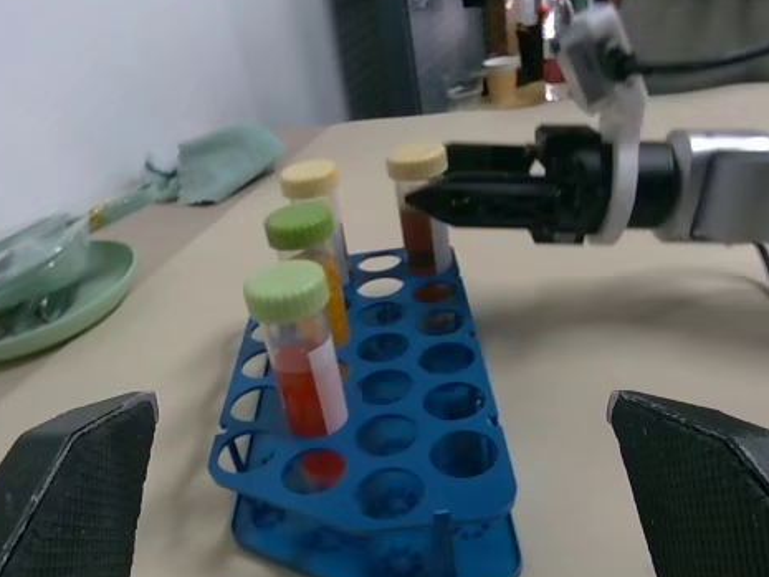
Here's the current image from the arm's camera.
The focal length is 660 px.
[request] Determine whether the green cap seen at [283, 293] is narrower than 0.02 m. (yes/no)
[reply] No
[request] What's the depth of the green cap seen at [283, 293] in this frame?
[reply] Roughly 252 mm
